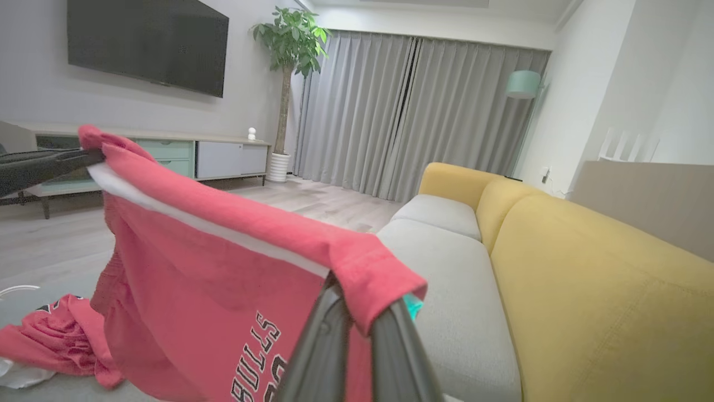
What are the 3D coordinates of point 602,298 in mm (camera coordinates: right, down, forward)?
(446, 137, 486)

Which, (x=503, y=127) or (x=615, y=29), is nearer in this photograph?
(x=615, y=29)

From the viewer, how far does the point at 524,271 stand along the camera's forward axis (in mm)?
896

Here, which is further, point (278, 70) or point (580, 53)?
point (278, 70)

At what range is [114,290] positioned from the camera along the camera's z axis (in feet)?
0.787

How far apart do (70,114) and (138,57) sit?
600mm

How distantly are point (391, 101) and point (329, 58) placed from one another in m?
1.064

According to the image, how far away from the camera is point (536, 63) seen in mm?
3017

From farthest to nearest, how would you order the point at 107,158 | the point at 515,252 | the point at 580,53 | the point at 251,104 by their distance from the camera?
the point at 251,104, the point at 580,53, the point at 515,252, the point at 107,158

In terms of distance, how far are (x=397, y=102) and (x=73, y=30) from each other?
3067mm

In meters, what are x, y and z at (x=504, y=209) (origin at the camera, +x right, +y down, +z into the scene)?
(0.825, -0.080, 1.535)

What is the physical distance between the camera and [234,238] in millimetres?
140

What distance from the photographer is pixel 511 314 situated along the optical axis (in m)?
0.857

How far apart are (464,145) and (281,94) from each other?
241.6 centimetres

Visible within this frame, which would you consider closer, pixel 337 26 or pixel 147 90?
pixel 147 90

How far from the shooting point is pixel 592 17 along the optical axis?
5.998 ft

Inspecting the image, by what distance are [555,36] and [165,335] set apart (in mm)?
4053

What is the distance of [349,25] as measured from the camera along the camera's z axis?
11.491 feet

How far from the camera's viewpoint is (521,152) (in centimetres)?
312.6

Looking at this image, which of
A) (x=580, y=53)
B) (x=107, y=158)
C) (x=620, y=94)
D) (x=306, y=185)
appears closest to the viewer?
(x=107, y=158)

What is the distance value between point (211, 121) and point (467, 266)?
9.068 feet

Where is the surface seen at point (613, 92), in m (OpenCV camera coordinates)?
(1.320, -0.673, 1.357)

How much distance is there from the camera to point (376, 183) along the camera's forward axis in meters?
3.889
